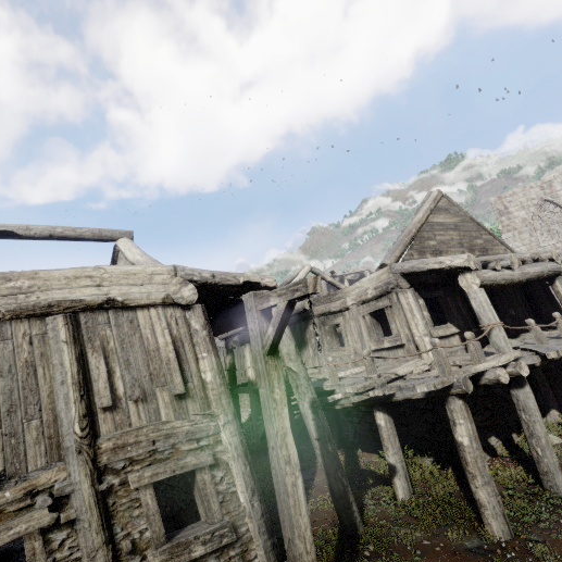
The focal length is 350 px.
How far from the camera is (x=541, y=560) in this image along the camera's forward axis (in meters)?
6.01

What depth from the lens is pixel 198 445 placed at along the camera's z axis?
20.1 feet

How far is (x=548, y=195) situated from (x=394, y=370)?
75.4 ft

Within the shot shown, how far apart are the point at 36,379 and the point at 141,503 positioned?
2.51m

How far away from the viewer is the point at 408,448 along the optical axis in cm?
1113

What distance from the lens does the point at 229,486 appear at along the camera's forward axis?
6.22 m

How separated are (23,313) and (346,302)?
10163mm

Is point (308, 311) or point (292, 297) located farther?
point (308, 311)

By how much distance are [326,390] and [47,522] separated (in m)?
7.51

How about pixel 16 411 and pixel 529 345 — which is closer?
pixel 16 411

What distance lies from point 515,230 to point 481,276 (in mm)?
21019

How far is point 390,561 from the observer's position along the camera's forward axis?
250 inches

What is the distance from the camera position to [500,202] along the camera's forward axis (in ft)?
88.7

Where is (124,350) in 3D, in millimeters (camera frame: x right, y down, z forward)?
(-2751, 1219, 5951)

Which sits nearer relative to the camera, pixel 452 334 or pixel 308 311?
pixel 452 334

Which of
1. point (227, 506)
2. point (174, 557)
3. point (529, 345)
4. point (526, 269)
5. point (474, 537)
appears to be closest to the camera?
point (174, 557)

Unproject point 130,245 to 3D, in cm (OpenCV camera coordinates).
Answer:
(-445, -105, 997)

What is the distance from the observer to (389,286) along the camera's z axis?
1136cm

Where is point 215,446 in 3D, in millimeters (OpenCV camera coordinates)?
(-1193, 2976, 6299)

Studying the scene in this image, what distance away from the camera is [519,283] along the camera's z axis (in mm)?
10516

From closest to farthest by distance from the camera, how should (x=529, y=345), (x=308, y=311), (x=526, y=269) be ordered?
(x=529, y=345) < (x=526, y=269) < (x=308, y=311)

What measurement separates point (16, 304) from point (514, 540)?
935 cm

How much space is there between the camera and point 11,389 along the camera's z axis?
4914 mm
